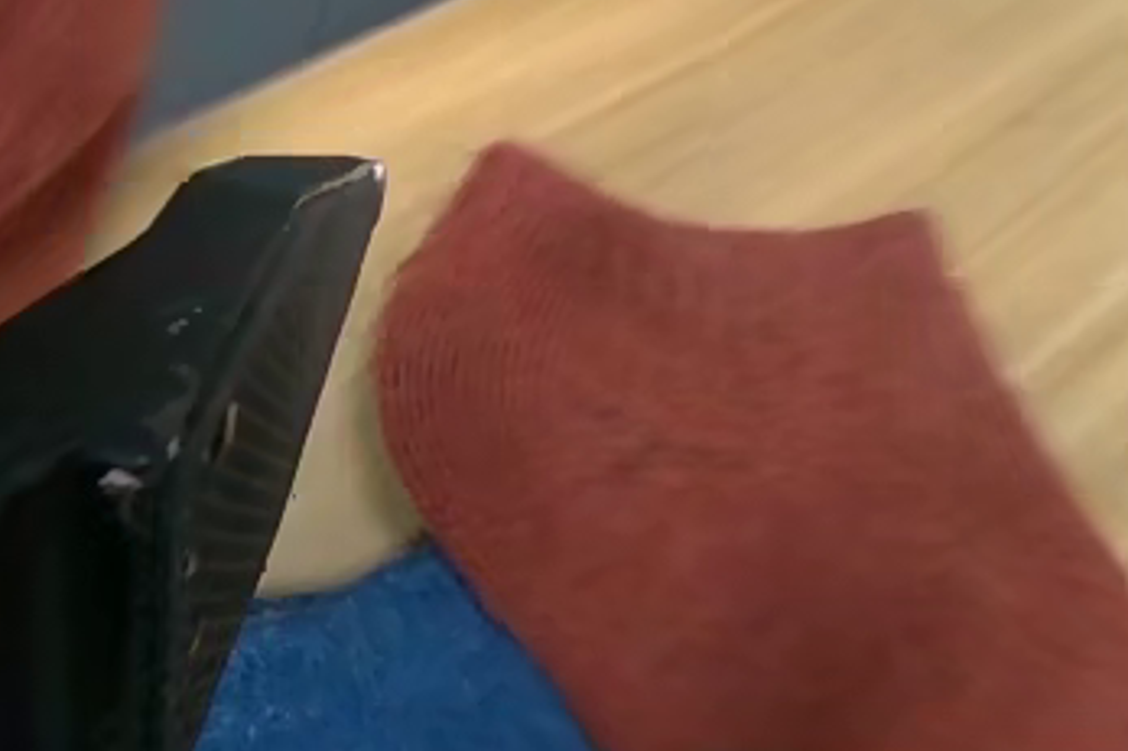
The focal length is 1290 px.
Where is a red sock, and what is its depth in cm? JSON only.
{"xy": [733, 469], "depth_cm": 17.5}
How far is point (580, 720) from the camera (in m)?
0.156
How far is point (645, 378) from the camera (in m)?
0.180
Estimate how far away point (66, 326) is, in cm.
6.9
